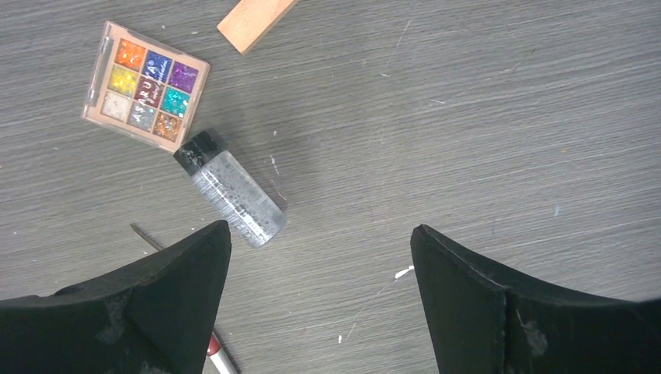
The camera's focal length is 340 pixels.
> Not the length, the width: how wide is the square multi-colour eyeshadow palette? Report lengths in cm. A rough figure will do.
7
> Find the distance between the square multi-colour eyeshadow palette and the camera. Report lengths in cm. A rough figure will do.
24
